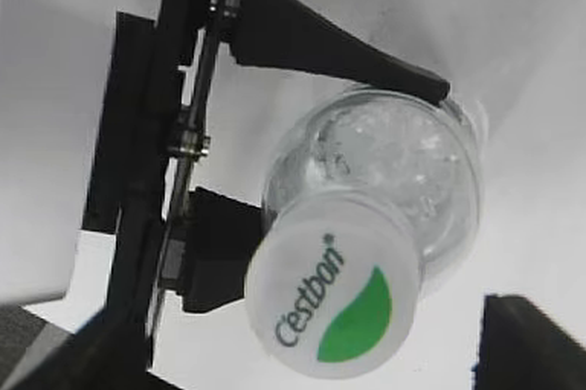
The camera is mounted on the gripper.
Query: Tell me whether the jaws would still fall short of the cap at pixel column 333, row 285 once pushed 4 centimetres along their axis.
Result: No
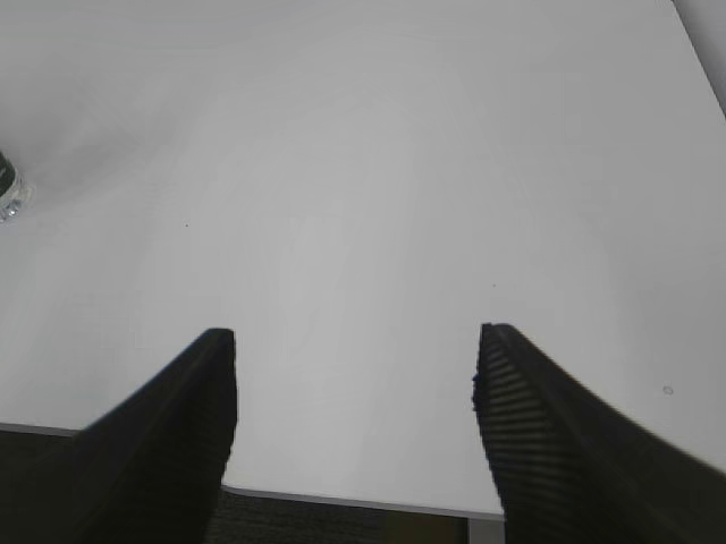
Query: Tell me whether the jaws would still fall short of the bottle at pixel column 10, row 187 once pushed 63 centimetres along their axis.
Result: No
